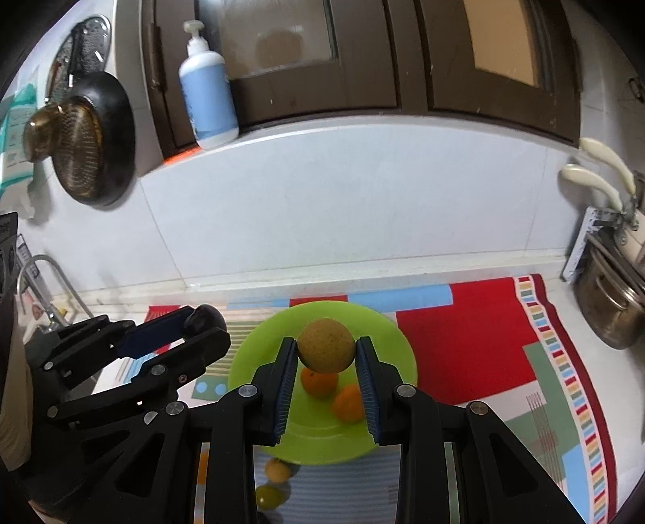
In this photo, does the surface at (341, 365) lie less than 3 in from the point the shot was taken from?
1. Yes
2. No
2.
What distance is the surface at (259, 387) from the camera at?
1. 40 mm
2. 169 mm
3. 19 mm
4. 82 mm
4.
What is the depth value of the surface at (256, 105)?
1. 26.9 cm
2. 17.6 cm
1.
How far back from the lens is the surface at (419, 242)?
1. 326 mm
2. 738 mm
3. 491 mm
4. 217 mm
1.
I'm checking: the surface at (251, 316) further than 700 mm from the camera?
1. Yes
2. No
2.
